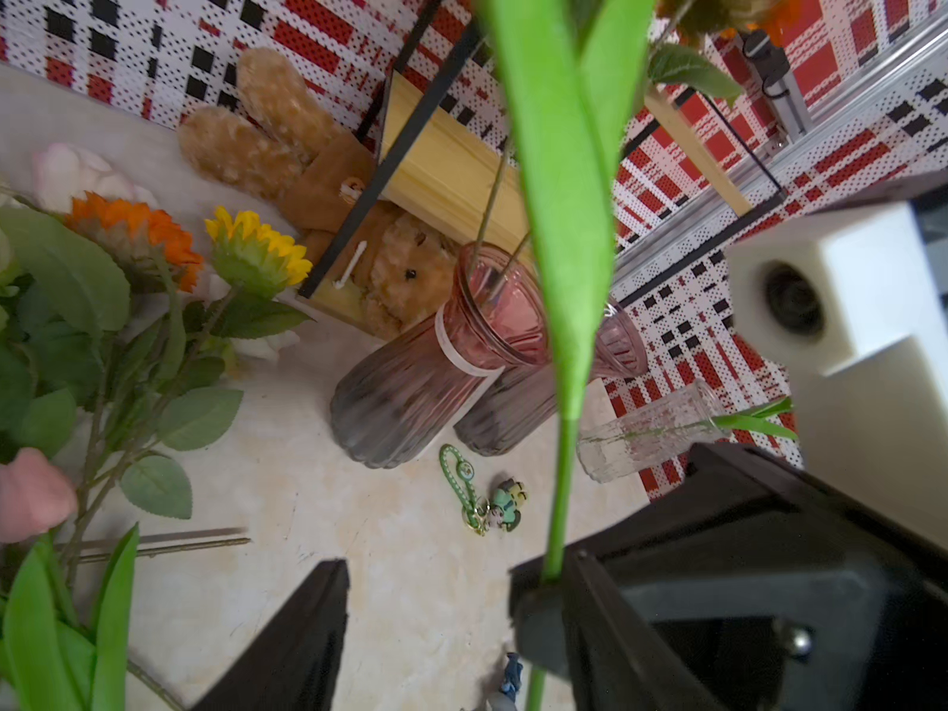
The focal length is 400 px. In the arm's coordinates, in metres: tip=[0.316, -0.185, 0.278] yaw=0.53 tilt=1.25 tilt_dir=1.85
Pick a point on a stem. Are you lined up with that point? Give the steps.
Stem: at (140, 674)
Going straight down, the gripper lands at: (202, 662)
Error right in the picture: about -0.033 m
Error up in the picture: about -0.007 m
Picture right, in the arm's axes = (cos(yaw), sin(yaw)) = (cos(0.53), sin(0.53)) = (0.863, 0.506)
Picture up, in the arm's axes = (-sin(yaw), cos(yaw)) = (-0.506, 0.863)
Move = error right * picture right + error up * picture up = -0.033 * (0.863, 0.506) + (-0.007) * (-0.506, 0.863) = (-0.025, -0.023) m
Goal = tip + move = (0.316, -0.185) + (-0.025, -0.023) = (0.291, -0.208) m
Distance to move = sqrt((-0.025)^2 + (-0.023)^2) = 0.034 m
Lined up (within 0.02 m)? 0.034 >= 0.02, so no
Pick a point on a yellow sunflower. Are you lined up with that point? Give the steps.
Yellow sunflower: at (259, 261)
Going straight down, the gripper lands at: (202, 662)
Error right in the picture: about -0.066 m (measured in the arm's xy plane; from this camera angle, the point appears right of the landing spot)
Error up in the picture: about 0.243 m
Picture right, in the arm's axes = (cos(yaw), sin(yaw)) = (cos(0.53), sin(0.53)) = (0.863, 0.506)
Picture up, in the arm's axes = (-sin(yaw), cos(yaw)) = (-0.506, 0.863)
Move = error right * picture right + error up * picture up = -0.066 * (0.863, 0.506) + 0.243 * (-0.506, 0.863) = (-0.180, 0.176) m
Goal = tip + move = (0.316, -0.185) + (-0.180, 0.176) = (0.136, -0.009) m
Distance to move = sqrt((-0.180)^2 + 0.176^2) = 0.252 m
Lined up (within 0.02 m)? 0.252 >= 0.02, so no
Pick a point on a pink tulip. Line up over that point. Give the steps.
Pink tulip: at (33, 501)
Going straight down, the gripper lands at: (202, 662)
Error right in the picture: about -0.115 m
Error up in the picture: about 0.057 m
Picture right, in the arm's axes = (cos(yaw), sin(yaw)) = (cos(0.53), sin(0.53)) = (0.863, 0.506)
Picture up, in the arm's axes = (-sin(yaw), cos(yaw)) = (-0.506, 0.863)
Move = error right * picture right + error up * picture up = -0.115 * (0.863, 0.506) + 0.057 * (-0.506, 0.863) = (-0.128, -0.009) m
Goal = tip + move = (0.316, -0.185) + (-0.128, -0.009) = (0.188, -0.194) m
Distance to move = sqrt((-0.128)^2 + (-0.009)^2) = 0.128 m
Lined up already (within 0.02 m)? 0.128 >= 0.02, so no
